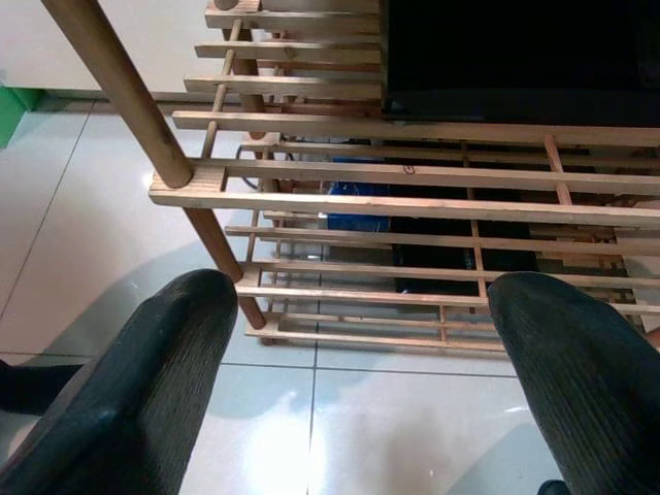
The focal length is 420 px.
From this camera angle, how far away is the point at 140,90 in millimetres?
308

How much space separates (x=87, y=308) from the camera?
0.80 m

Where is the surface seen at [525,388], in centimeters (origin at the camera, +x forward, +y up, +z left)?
(9.1, -3.1, -4.2)

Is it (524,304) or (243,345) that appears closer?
(524,304)

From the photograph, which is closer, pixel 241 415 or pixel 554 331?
pixel 554 331

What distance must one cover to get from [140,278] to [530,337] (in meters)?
0.85

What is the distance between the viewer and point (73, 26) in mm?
250

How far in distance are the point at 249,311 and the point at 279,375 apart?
0.488 ft

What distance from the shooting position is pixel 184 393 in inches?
2.88

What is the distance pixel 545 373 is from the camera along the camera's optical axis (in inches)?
3.17

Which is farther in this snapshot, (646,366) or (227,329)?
(227,329)

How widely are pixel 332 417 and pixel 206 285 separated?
2.222 feet

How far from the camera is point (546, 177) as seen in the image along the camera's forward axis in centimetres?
32.0

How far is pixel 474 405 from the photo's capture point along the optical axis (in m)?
0.70

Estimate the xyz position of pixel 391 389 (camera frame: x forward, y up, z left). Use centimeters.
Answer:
(71.6, -24.4, -9.9)

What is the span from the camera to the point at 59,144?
0.95 meters

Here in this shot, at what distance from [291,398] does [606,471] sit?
70.0 cm

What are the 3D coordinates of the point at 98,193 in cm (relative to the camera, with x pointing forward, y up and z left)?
(90.0, 11.4, 50.5)

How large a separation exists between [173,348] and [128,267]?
2.808ft

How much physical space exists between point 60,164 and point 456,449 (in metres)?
0.99

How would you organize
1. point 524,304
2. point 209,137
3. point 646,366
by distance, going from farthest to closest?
point 209,137
point 524,304
point 646,366

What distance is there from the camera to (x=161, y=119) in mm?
337

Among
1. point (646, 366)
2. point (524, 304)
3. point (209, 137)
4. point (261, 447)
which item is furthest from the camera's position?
point (261, 447)
